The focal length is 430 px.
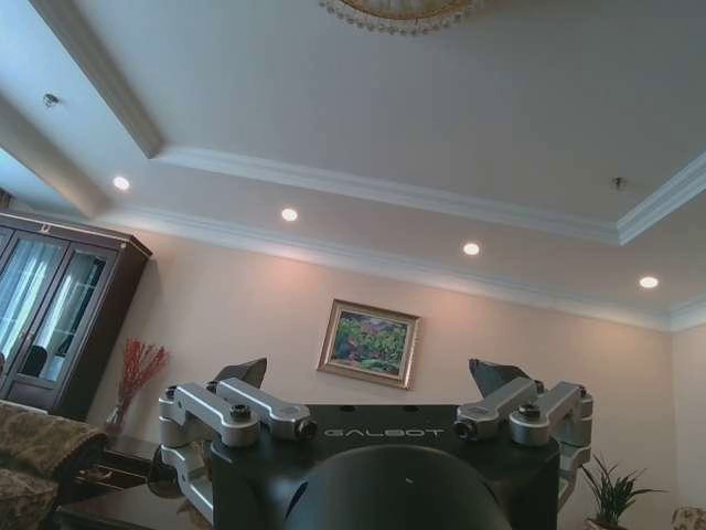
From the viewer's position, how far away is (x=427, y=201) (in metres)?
3.080

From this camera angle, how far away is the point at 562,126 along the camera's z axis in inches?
88.18

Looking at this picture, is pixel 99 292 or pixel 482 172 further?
pixel 99 292

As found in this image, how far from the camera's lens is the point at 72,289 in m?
3.557

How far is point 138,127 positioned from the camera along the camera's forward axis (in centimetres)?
300.2

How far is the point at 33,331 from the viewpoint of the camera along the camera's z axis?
133.61 inches

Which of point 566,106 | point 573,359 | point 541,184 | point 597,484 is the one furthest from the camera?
point 573,359

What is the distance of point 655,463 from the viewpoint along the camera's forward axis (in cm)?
337.4

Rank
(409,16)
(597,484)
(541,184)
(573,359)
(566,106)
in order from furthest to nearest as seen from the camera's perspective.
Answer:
(573,359) → (597,484) → (541,184) → (566,106) → (409,16)

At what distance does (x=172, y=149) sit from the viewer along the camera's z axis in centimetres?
325.4

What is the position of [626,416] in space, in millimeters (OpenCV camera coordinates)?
(2284, 1218, 3498)

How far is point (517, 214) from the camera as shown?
3.022 m

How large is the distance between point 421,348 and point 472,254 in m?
0.908

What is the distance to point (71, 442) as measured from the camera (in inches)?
83.56

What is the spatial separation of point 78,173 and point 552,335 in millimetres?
4390

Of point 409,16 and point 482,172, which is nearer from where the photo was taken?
point 409,16

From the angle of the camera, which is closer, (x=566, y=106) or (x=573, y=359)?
(x=566, y=106)

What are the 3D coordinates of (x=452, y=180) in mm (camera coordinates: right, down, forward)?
(714, -592, 2916)

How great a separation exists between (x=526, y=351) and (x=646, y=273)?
3.609 feet

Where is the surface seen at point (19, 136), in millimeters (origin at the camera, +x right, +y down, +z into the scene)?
(-2447, -985, 3193)

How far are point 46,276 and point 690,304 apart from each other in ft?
17.613

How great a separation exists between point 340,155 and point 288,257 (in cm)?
139.6

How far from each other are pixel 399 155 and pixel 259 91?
94.0cm
